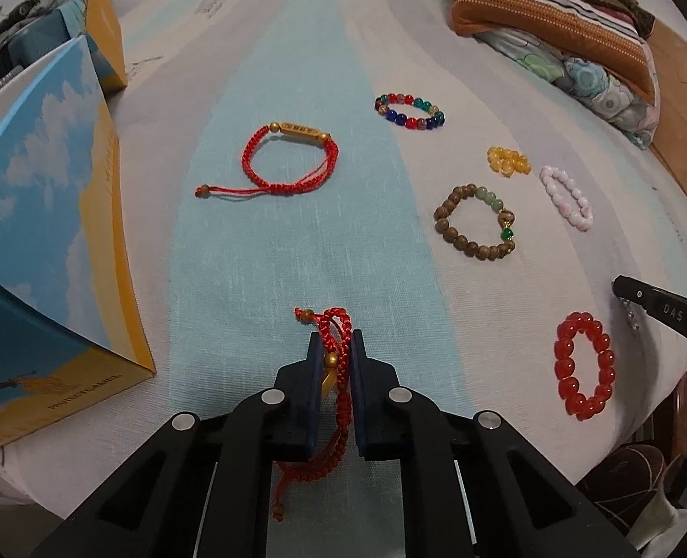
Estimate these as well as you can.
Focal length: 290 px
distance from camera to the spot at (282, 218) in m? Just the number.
0.157
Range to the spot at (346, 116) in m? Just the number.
0.213
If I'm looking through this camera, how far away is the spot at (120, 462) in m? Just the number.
0.089
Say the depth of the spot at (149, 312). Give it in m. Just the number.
0.125
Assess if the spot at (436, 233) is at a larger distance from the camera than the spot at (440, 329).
Yes.
